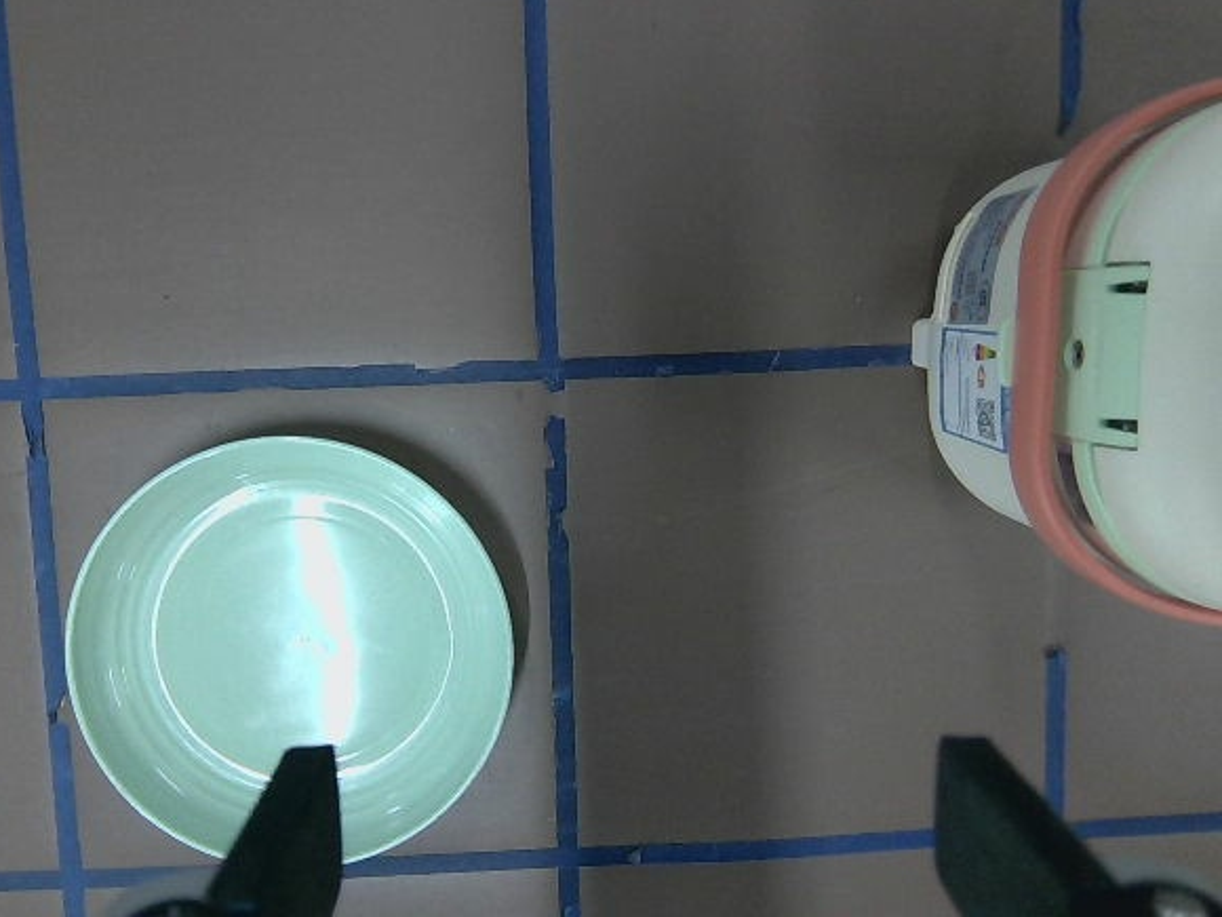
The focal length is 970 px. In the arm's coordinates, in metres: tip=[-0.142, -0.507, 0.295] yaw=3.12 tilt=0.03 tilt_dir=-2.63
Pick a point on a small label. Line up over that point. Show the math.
Small label: at (976, 268)
Where the gripper would land: (566, 475)
Gap right in the image: about 0.158 m
Gap up in the image: about 0.092 m
Image right, in the arm's axes = (cos(yaw), sin(yaw)) = (cos(3.12), sin(3.12)) = (-1.000, 0.022)
Image up, in the arm's axes = (-sin(yaw), cos(yaw)) = (-0.022, -1.000)
Move = gap right * image right + gap up * image up = 0.158 * (-1.000, 0.022) + 0.092 * (-0.022, -1.000) = (-0.160, -0.089) m
Goal = tip + move = (-0.142, -0.507) + (-0.160, -0.089) = (-0.302, -0.596) m
Length of the move = sqrt((-0.160)^2 + (-0.089)^2) = 0.183 m
Lined up before the move (within 0.02 m)? 0.183 >= 0.02, so no
